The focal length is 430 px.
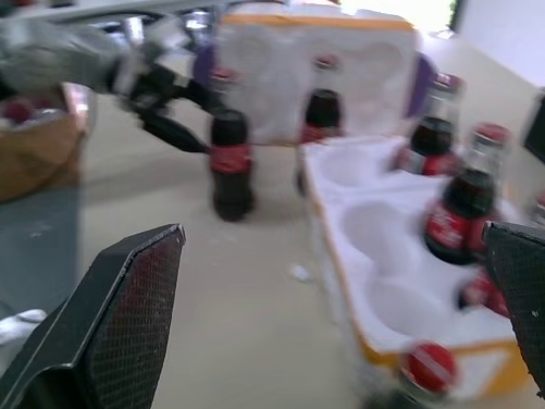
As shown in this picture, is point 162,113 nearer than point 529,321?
No

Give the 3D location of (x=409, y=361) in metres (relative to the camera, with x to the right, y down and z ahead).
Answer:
(0.064, 0.074, 0.199)

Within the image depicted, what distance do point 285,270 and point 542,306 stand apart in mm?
378

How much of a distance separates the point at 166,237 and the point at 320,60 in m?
0.425

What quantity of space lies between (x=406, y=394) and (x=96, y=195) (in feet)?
1.488

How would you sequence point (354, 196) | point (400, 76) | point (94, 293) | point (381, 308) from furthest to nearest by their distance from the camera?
point (400, 76)
point (354, 196)
point (381, 308)
point (94, 293)

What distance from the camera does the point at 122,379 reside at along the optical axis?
6.6 centimetres

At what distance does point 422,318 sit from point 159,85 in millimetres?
357

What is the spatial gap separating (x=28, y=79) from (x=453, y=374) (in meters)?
0.467

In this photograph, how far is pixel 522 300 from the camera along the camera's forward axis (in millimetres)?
86

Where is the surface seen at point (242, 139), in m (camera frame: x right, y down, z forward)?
(-0.031, -0.067, 0.448)

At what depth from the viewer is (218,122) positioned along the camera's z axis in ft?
1.429

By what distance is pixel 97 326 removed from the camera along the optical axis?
0.198ft

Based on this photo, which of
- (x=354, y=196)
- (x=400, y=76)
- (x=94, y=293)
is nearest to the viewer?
(x=94, y=293)

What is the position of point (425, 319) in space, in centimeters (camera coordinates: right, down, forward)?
(11.5, 8.6, 31.9)

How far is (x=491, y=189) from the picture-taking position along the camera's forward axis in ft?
1.140

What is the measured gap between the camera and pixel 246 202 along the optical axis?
0.503m

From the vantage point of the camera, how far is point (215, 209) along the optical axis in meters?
0.508

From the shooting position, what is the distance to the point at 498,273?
0.096m

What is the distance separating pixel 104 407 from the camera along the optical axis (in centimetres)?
6.0

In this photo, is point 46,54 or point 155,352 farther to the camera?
point 46,54

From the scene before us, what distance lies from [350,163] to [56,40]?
13.05 inches
